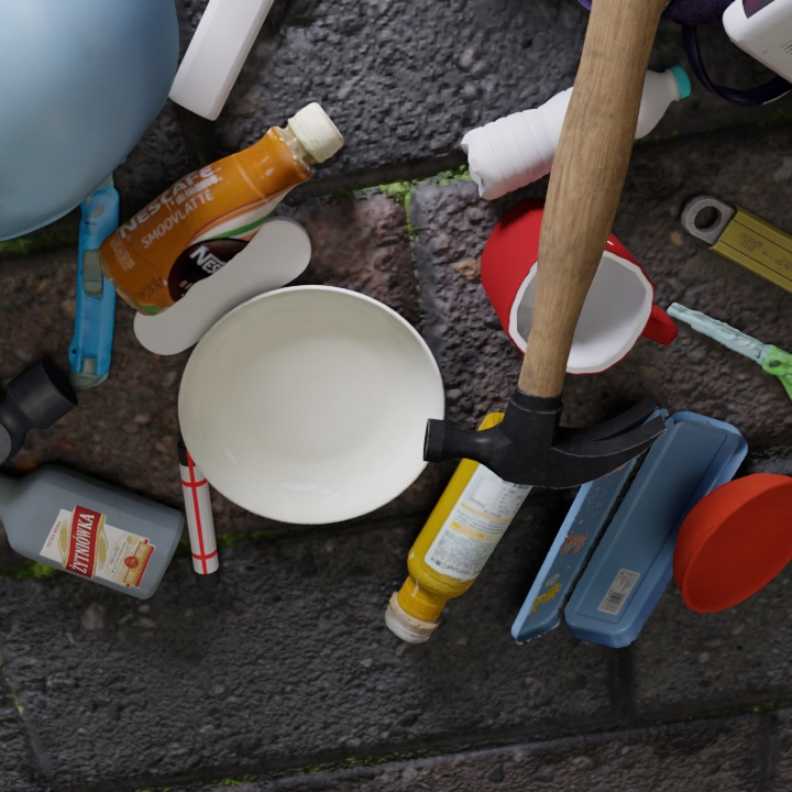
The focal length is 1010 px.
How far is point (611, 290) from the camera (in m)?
0.60
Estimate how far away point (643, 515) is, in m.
0.74
